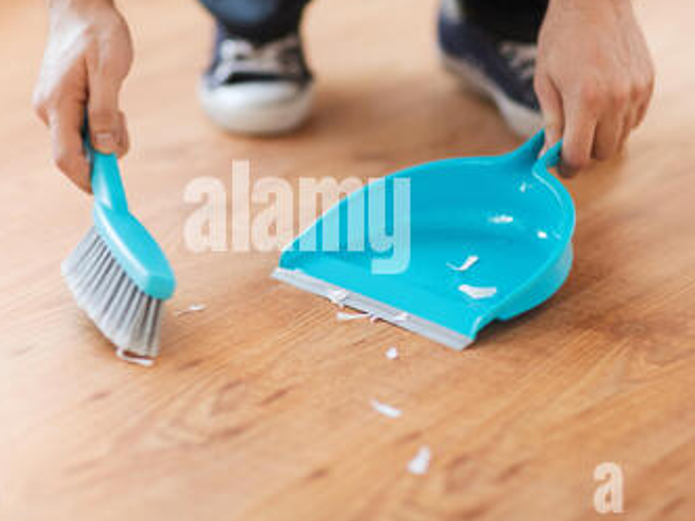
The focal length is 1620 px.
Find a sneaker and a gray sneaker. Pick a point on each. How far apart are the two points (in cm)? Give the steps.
Sneaker: pixel (490, 65), depth ~ 161.3 cm
Gray sneaker: pixel (258, 84), depth ~ 156.8 cm
Gap across the image ~ 23.1 cm
Depth gap = 161.3 - 156.8 = 4.5 cm
Straight-line distance = sqrt(gap across the image**2 + depth gap**2) = sqrt(23.1**2 + 4.5**2) = 23.5 cm
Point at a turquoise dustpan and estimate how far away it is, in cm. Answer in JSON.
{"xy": [444, 243], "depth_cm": 131.2}
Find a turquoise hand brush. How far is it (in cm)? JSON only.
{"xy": [120, 268], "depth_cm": 120.3}
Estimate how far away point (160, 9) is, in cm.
191.8
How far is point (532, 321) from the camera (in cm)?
125.3
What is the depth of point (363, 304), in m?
1.263
